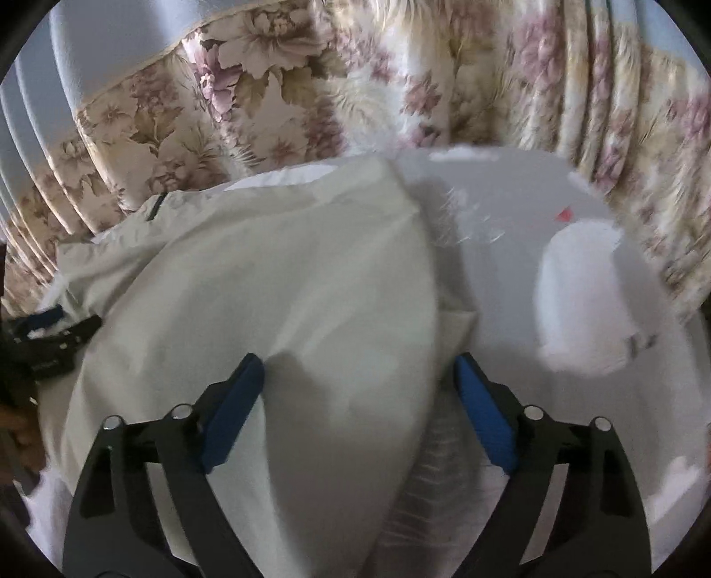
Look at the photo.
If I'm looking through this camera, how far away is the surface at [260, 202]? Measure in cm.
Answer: 19.1 centimetres
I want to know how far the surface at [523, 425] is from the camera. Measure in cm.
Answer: 6.3 centimetres
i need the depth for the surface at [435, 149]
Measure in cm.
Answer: 28.1 centimetres
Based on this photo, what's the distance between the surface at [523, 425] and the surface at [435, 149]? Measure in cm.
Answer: 29.8 centimetres
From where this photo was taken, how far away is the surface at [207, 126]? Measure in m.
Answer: 0.364 metres
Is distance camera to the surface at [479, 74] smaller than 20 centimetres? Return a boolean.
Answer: False
